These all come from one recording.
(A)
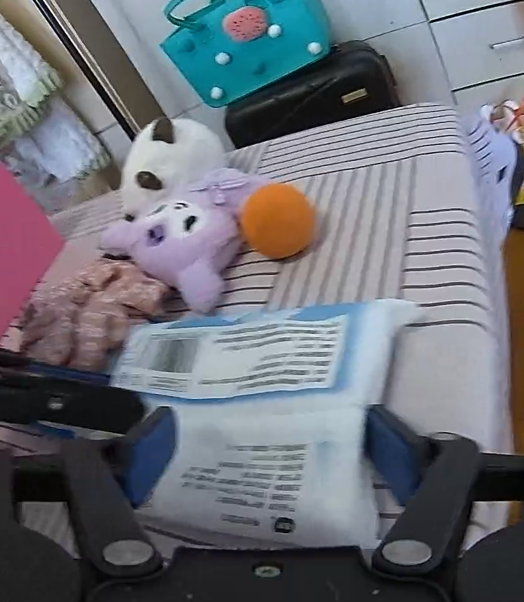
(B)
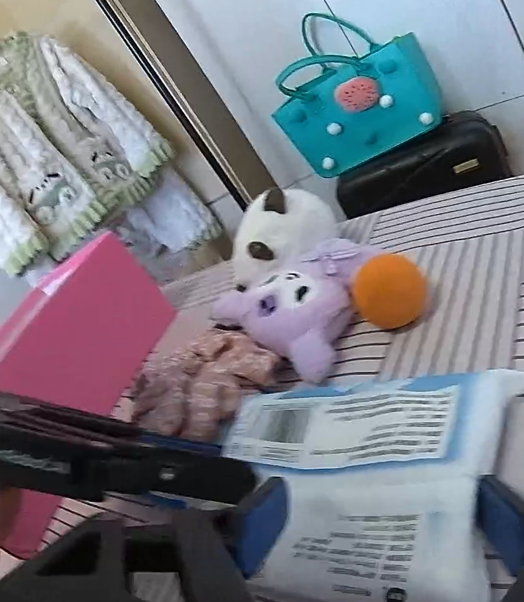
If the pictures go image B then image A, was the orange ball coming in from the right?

Yes.

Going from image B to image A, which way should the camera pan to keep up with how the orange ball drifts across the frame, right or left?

Left.

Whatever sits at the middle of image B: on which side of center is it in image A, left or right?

Left.

